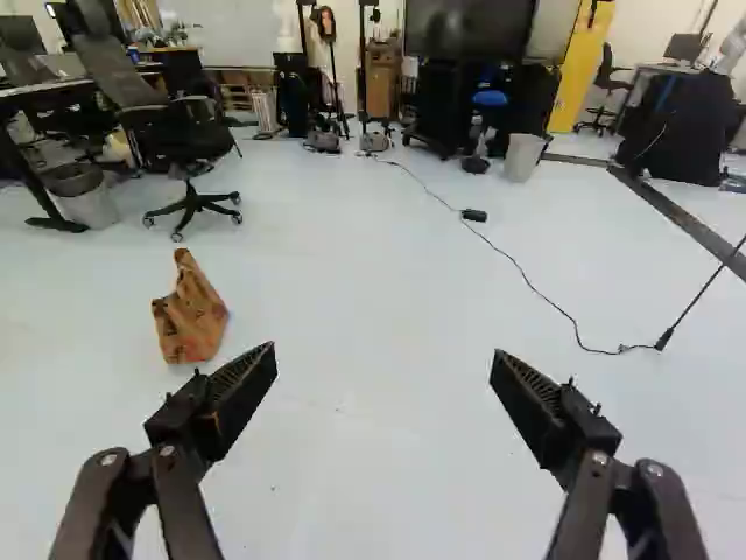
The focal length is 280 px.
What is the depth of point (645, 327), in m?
1.33
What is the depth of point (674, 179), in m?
3.06
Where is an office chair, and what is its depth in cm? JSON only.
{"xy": [187, 140], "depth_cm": 165.7}
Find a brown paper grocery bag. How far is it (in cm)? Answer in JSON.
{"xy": [189, 313], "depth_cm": 109.1}
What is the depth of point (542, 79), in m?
2.69
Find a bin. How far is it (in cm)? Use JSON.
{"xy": [83, 196], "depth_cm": 179.5}
